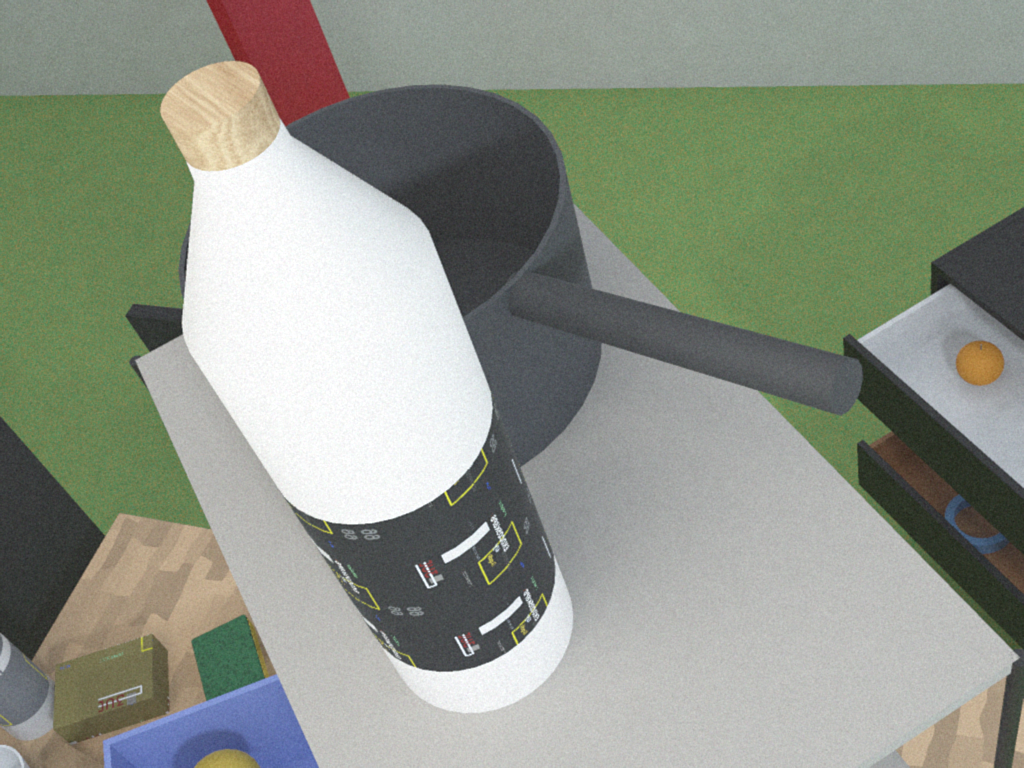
Question: From this vantage point, how far off is the bottle at <364, 399>?
A. 0.2 m B. 0.4 m
Answer: B

Question: From this vantage point, how far off is the box at <111, 689>?
A. 1.5 m B. 0.9 m
Answer: A

Question: From this vantage point, how far off is the sponge at <229, 657>?
A. 0.3 m B. 0.7 m C. 1.5 m D. 3.0 m
Answer: C

Question: What's the straight distance from the box at <111, 689> over to the bottle at <364, 399>?
A. 4.2 m B. 1.2 m C. 2.2 m D. 7.9 m
Answer: B

